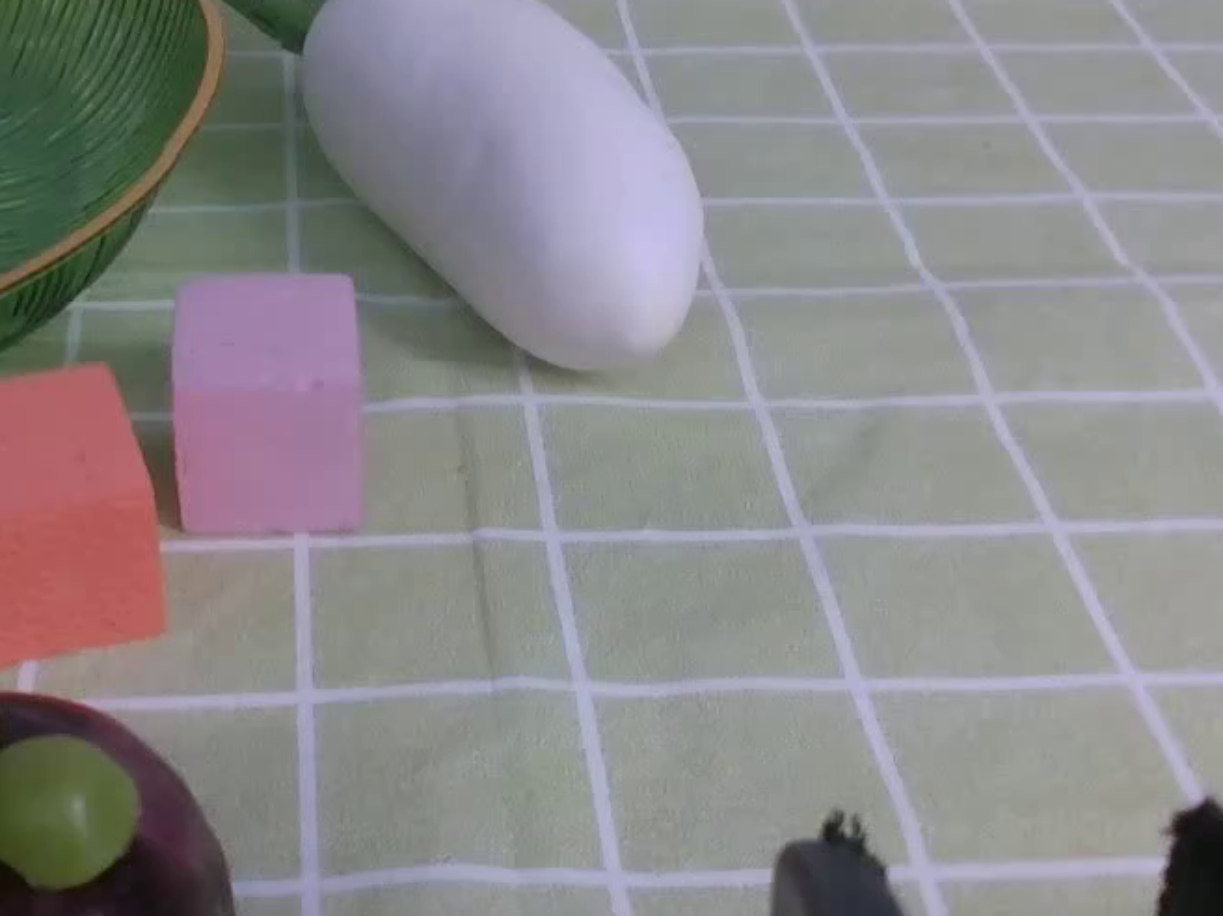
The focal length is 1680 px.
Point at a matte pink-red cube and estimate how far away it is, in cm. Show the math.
Location: (47, 518)
Opposite edges: (17, 376), (72, 650)
Apparent size = sqrt((72 - 17)^2 + (650 - 376)^2) = 279 px
Actual size: about 4.8 cm
Distance = focal length * actual size / apparent size = 1680 * 4.8 / 279 = 28.9 cm
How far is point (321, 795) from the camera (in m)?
0.272
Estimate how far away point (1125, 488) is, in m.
0.329
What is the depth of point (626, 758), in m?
0.278
